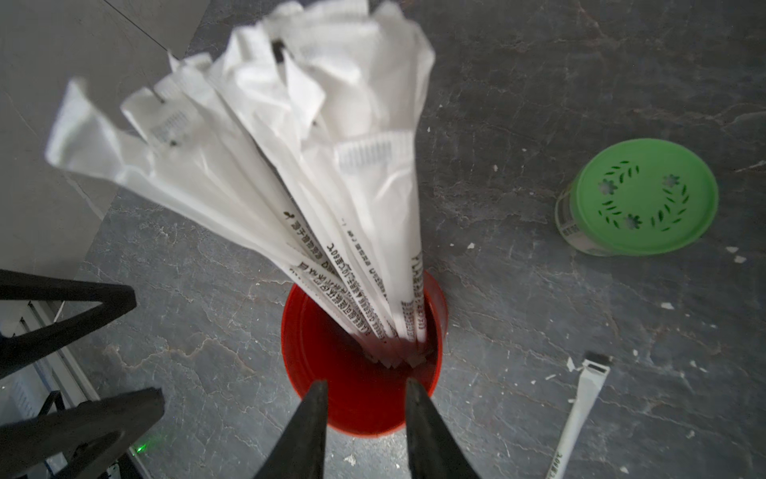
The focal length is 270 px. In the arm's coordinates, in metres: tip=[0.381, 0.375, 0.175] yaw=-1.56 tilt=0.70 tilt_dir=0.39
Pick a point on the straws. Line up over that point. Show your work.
Straws: at (290, 166)
Going straight down, the gripper lands at: (422, 332)
Offset right in the image ≈ -0.010 m
Offset up in the image ≈ 0.063 m
Image right, in the arm's axes = (cos(yaw), sin(yaw)) = (cos(-1.56), sin(-1.56)) = (0.011, -1.000)
Image up, in the arm's axes = (-sin(yaw), cos(yaw)) = (1.000, 0.011)
Move = offset right * image right + offset up * image up = -0.010 * (0.011, -1.000) + 0.063 * (1.000, 0.011) = (0.063, 0.011) m
Goal = tip + move = (0.381, 0.375) + (0.063, 0.011) = (0.444, 0.386) m
Distance to move = sqrt(0.063^2 + 0.011^2) = 0.064 m
Lined up to begin with (within 0.02 m)? 0.064 >= 0.02, so no
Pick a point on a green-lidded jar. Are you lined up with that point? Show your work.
Green-lidded jar: at (638, 198)
Going straight down, the gripper lands at: (422, 332)
Offset right in the image ≈ 0.140 m
Offset up in the image ≈ 0.087 m
Image right, in the arm's axes = (cos(yaw), sin(yaw)) = (cos(-1.56), sin(-1.56)) = (0.011, -1.000)
Image up, in the arm's axes = (-sin(yaw), cos(yaw)) = (1.000, 0.011)
Move = offset right * image right + offset up * image up = 0.140 * (0.011, -1.000) + 0.087 * (1.000, 0.011) = (0.089, -0.139) m
Goal = tip + move = (0.381, 0.375) + (0.089, -0.139) = (0.470, 0.236) m
Distance to move = sqrt(0.089^2 + (-0.139)^2) = 0.165 m
Lined up (within 0.02 m)? 0.165 >= 0.02, so no
